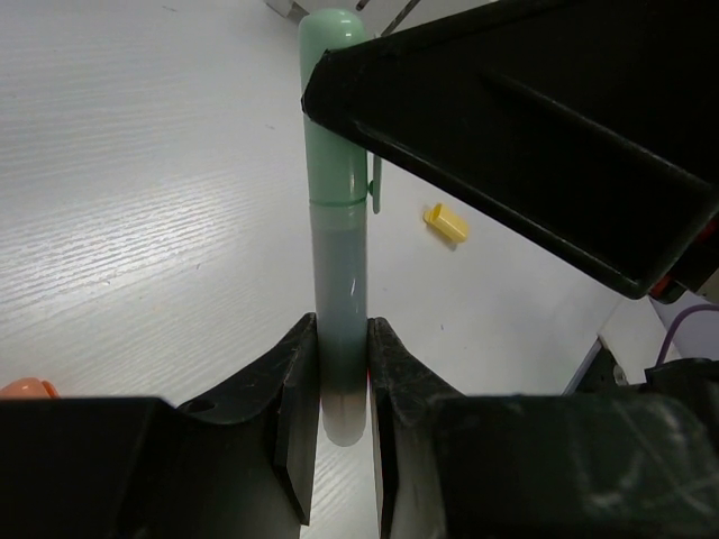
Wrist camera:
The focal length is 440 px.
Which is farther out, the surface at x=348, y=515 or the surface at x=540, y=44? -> My answer is the surface at x=348, y=515.
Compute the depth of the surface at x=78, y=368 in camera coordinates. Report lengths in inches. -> Estimated at 8.5 inches.
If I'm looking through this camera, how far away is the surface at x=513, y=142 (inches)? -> It's roughly 3.4 inches from the lens.
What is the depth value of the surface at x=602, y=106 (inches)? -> Looks like 3.3 inches.
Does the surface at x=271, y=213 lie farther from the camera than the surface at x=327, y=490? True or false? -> True.
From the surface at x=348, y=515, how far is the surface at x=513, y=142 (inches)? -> Around 10.2 inches.
